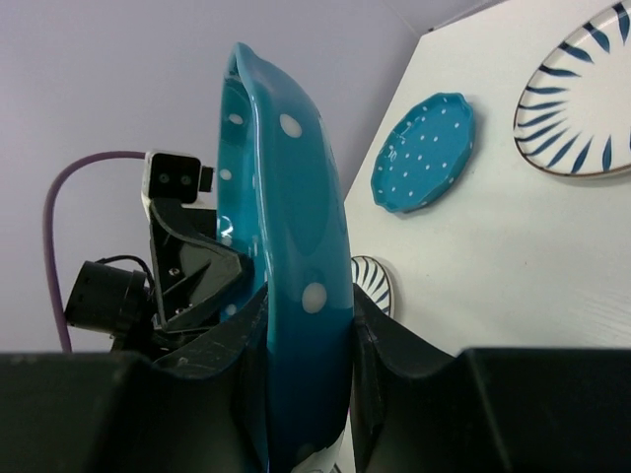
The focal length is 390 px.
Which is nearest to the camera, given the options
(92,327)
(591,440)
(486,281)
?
(591,440)

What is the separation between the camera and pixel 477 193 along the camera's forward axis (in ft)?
1.559

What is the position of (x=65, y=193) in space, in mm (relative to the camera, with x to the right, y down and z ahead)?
(-386, -65, 602)

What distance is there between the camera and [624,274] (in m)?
0.310

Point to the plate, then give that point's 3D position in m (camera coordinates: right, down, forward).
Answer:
(285, 227), at (-0.007, -0.002, 0.099)

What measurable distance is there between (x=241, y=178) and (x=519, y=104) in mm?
375

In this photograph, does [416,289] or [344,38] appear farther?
[344,38]

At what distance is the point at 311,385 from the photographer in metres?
0.096

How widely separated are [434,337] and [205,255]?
30.9 centimetres

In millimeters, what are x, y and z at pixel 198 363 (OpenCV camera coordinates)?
(-21, 24, 73)

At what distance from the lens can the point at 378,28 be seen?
0.754 m

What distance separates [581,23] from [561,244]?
0.919ft

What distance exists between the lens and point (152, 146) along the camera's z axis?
64.4 cm

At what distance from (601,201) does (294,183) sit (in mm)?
362

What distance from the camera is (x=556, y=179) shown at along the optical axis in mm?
393

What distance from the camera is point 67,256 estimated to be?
2.038ft

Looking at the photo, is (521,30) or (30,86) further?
(30,86)

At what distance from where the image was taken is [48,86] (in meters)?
0.575
